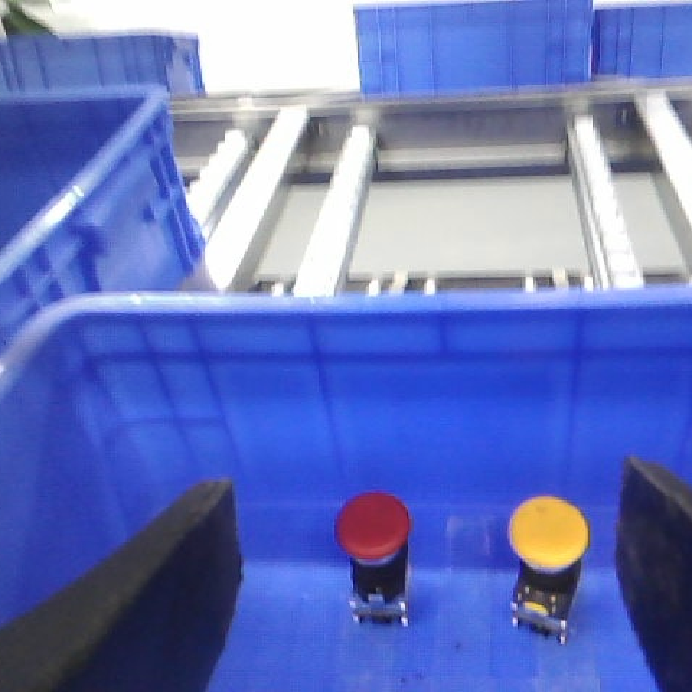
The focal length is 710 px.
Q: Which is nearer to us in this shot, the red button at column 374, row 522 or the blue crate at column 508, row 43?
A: The red button.
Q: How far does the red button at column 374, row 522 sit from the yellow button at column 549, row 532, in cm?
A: Approx. 8.8cm.
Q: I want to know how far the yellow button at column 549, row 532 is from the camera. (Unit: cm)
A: Approx. 35.0cm.
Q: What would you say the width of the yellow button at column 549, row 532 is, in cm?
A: Approx. 3.7cm.
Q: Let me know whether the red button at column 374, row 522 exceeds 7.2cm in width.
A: Nope.
